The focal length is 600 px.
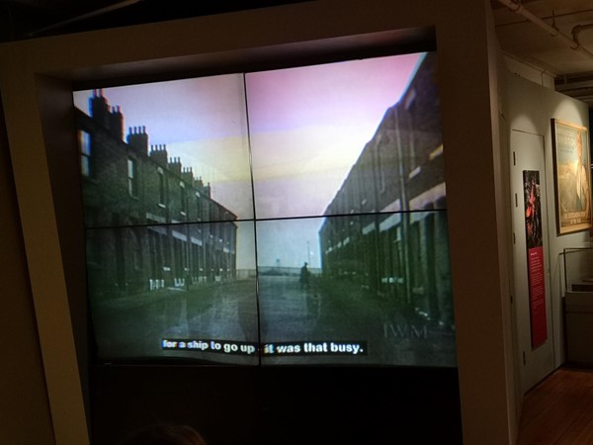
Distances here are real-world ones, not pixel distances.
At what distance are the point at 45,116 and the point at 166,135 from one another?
35.7 inches

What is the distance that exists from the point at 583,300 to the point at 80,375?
5560mm

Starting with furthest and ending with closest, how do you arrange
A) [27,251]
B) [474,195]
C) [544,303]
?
[544,303]
[27,251]
[474,195]

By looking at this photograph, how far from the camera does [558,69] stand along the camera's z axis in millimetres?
8062

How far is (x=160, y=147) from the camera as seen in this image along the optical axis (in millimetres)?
4758

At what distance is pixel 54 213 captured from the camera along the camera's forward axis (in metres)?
4.57

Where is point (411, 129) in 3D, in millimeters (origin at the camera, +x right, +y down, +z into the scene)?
(833, -676, 4312)

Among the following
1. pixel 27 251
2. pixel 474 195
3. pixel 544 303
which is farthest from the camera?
pixel 544 303

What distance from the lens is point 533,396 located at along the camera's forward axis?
6.12 m

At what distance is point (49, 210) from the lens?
4.55 m

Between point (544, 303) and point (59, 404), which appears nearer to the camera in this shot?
point (59, 404)

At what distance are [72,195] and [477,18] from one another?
10.9 ft

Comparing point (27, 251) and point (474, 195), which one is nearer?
point (474, 195)

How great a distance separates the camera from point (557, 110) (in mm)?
7141

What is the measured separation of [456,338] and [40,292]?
3.14 meters

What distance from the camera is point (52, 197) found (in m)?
4.55

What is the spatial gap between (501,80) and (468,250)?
6.35 feet

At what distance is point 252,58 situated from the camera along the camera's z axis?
4441 mm

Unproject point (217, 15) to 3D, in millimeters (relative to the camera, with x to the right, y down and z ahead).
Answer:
(-549, -1446, 4164)

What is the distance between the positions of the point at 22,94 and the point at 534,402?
17.7ft

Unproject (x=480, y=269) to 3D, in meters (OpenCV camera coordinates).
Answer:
(1.21, 0.31, 3.90)

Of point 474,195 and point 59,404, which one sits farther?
point 59,404

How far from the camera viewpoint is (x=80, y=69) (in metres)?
4.50
